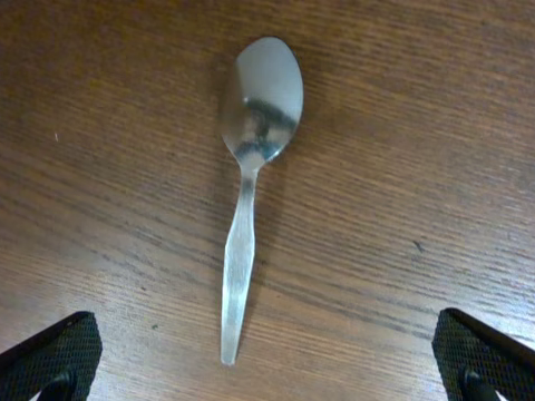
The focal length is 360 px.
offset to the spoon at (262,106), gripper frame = left by 0 inches; up by 2 inches; forward by 2 inches
